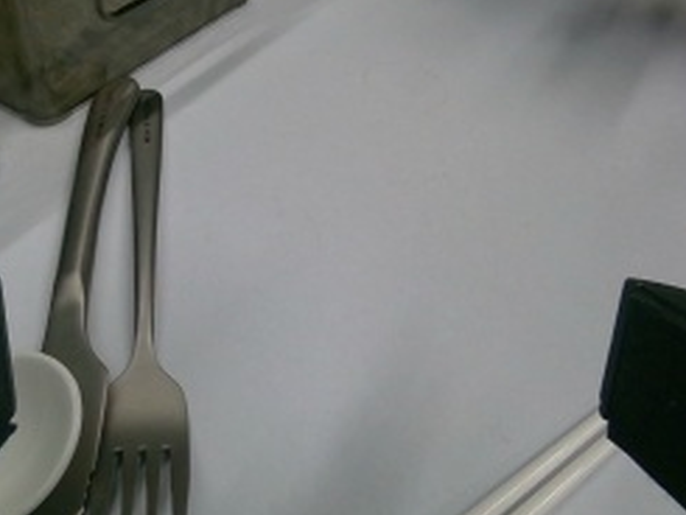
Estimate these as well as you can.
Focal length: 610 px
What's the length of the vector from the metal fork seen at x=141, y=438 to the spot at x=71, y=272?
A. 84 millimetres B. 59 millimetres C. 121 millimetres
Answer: B
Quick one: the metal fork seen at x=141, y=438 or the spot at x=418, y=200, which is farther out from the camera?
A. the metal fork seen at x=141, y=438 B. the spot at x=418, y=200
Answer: B
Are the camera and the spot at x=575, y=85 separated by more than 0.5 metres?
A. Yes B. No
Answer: B
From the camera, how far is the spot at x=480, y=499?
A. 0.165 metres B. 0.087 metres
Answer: A
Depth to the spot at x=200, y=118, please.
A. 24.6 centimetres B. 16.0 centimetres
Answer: A
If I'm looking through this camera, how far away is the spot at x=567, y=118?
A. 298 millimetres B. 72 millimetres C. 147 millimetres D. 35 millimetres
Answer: A
